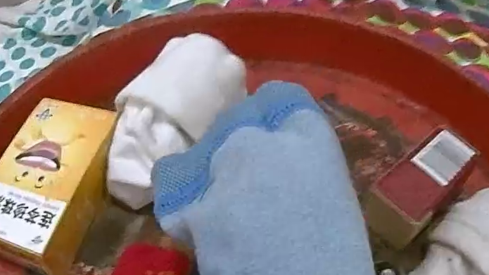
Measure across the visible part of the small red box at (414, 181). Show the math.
Real size: about 2.9 cm
Opposite edges: (397, 164), (441, 208)
Size in the image = sqrt((441 - 397)^2 + (208 - 164)^2) = 62 px
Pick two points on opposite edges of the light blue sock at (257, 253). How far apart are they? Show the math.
Real size: about 4.1 cm
Opposite edges: (200, 273), (362, 217)
Size in the image = sqrt((362 - 200)^2 + (273 - 217)^2) = 171 px
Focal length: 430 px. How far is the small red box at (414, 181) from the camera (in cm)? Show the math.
Depth = focal length * real size / size in the image = 430 * 2.9 / 62 = 20.1 cm
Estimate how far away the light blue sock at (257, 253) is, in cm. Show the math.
Depth = focal length * real size / size in the image = 430 * 4.1 / 171 = 10.3 cm
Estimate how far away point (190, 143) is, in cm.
19.4
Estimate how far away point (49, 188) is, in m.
0.17
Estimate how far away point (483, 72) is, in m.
0.30
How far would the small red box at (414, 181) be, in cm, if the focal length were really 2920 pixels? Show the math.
Depth = focal length * real size / size in the image = 2920 * 2.9 / 62 = 136.6 cm
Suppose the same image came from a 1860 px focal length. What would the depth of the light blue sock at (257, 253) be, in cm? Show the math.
Depth = focal length * real size / size in the image = 1860 * 4.1 / 171 = 44.6 cm
